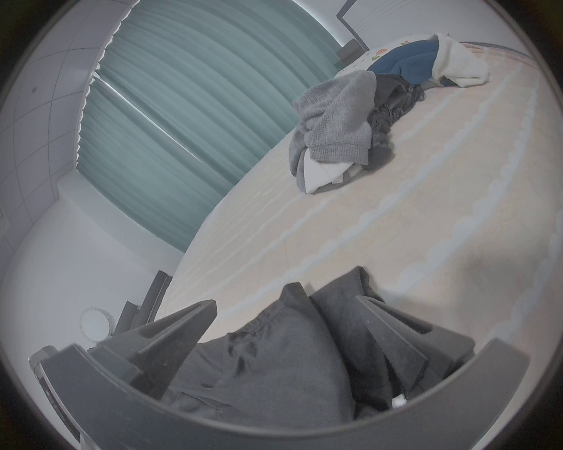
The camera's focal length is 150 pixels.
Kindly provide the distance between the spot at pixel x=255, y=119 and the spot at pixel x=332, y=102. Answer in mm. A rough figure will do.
around 1180 millimetres
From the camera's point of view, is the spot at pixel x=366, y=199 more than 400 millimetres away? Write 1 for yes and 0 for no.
0
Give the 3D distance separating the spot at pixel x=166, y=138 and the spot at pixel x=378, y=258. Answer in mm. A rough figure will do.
around 1790 millimetres
